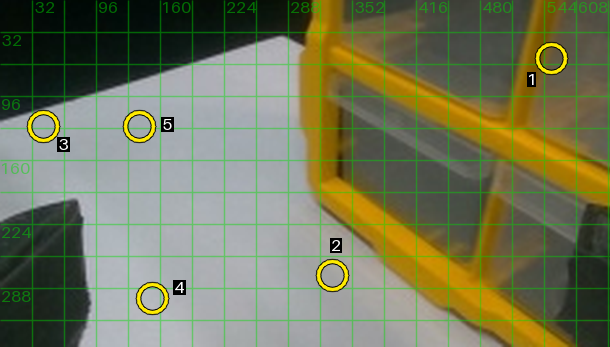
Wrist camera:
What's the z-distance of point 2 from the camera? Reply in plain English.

The z-distance from the camera to point 2 is 0.351 m.

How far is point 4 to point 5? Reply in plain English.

A straight line from point 4 to point 5 would be 0.209 m long.

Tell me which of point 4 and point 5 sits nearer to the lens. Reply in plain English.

In this photo, of point 4 and point 5, the one closer to the camera is point 4.

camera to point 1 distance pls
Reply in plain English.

Point 1 appears at a camera distance of 0.234 m.

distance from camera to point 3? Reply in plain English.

From the viewpoint of this photo, point 3 is 0.503 m away.

